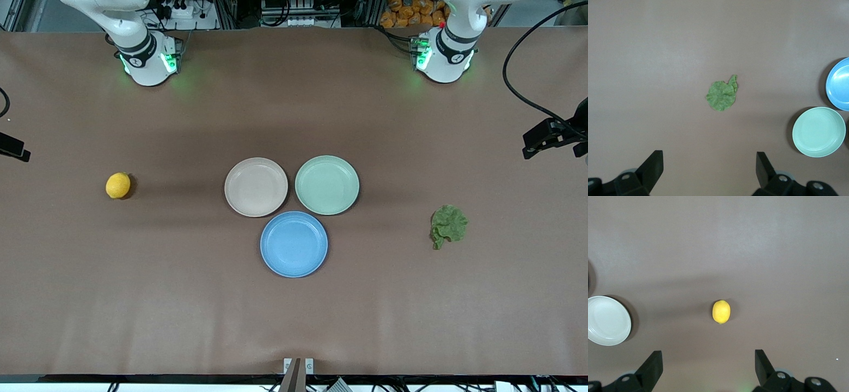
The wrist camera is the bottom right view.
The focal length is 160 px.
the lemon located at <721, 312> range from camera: 53.9 centimetres
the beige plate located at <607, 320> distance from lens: 60.8 centimetres
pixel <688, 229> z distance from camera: 53.2 centimetres
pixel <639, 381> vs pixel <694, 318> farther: pixel <694, 318>
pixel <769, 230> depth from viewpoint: 52.7 centimetres
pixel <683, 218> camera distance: 52.5 centimetres
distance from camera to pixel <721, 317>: 54.2 centimetres
